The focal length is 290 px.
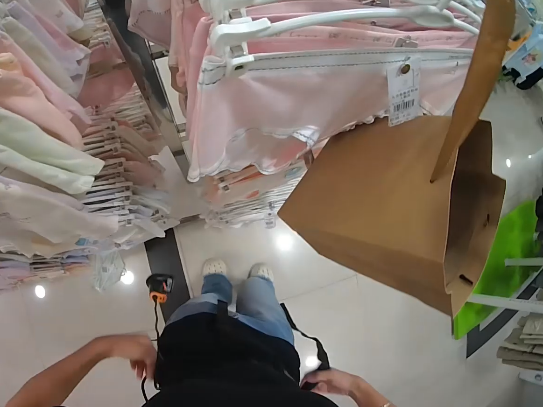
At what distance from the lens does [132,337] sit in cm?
35.0

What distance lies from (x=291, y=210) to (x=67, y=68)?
32.2 centimetres

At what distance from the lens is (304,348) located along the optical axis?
24.58 inches

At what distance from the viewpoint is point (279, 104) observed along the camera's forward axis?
7.65 inches

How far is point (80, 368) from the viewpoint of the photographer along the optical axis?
0.290 metres

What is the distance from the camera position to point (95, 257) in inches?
43.39

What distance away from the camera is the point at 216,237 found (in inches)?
48.87

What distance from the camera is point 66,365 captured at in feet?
0.901

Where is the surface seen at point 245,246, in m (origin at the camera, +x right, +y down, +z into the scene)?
(-0.112, 0.190, 1.268)

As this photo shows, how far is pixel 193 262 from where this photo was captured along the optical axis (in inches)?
47.81

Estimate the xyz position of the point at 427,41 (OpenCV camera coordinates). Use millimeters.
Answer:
(142, -135, 193)

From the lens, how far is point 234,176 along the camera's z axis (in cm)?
45.3

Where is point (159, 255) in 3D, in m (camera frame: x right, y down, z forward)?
(-0.472, 0.229, 1.151)
